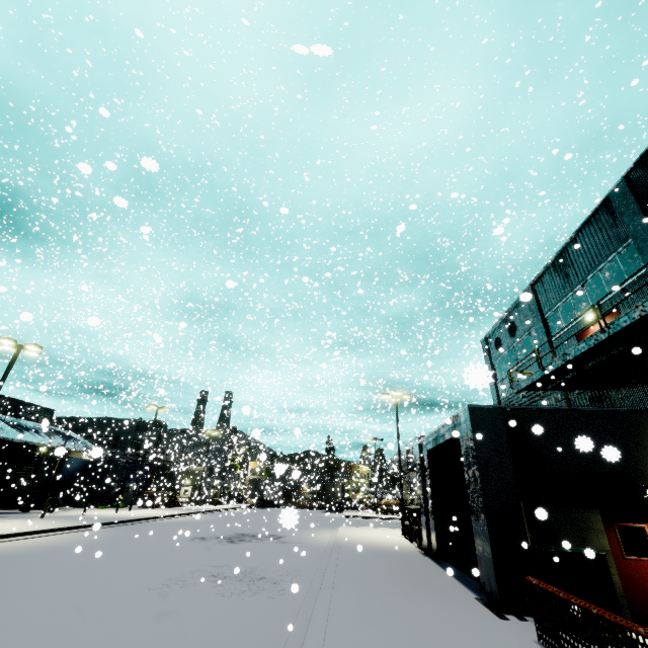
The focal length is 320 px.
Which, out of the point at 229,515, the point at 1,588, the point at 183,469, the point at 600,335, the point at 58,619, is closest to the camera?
the point at 58,619

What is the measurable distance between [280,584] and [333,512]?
1746 inches

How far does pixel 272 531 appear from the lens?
23656mm

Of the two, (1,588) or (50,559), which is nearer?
(1,588)

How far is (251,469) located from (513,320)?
59126 millimetres

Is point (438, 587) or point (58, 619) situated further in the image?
point (438, 587)

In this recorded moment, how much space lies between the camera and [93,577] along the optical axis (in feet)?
32.8

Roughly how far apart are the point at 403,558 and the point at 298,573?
16.5ft

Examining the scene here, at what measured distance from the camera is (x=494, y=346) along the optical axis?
26.6 meters

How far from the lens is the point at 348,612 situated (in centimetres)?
727

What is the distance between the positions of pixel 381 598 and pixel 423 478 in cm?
862

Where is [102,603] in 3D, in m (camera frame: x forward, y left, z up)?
(7.86, 5.37, -6.79)

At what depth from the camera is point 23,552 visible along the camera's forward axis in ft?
42.7

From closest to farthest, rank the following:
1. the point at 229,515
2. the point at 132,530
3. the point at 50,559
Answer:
1. the point at 50,559
2. the point at 132,530
3. the point at 229,515

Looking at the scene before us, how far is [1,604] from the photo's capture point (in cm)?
751

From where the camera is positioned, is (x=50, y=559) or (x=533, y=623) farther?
(x=50, y=559)

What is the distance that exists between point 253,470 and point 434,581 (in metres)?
62.1

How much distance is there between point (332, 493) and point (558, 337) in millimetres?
41356

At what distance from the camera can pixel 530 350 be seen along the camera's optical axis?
21.6 m

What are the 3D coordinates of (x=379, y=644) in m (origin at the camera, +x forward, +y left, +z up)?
(5.76, -0.98, -5.70)

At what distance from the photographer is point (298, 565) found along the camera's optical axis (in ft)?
42.6

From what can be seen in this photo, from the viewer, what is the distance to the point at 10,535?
610 inches

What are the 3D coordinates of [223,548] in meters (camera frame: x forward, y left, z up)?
(15.94, 4.96, -11.03)
